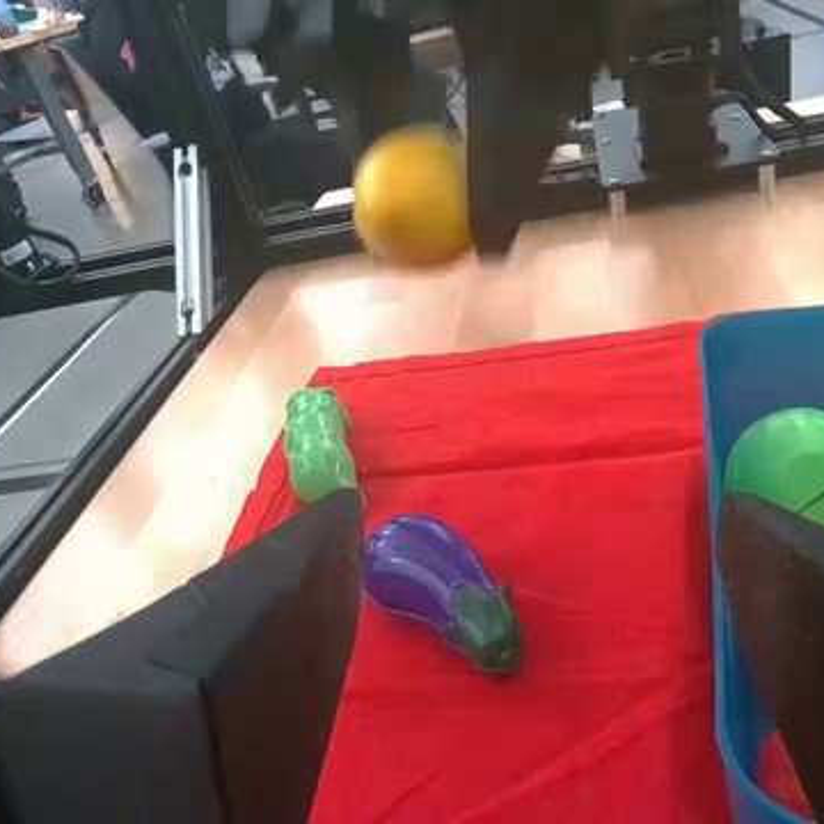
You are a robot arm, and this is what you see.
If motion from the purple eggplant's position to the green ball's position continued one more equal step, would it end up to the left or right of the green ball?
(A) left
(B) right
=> (B) right
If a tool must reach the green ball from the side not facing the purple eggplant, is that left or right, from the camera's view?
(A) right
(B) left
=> (A) right
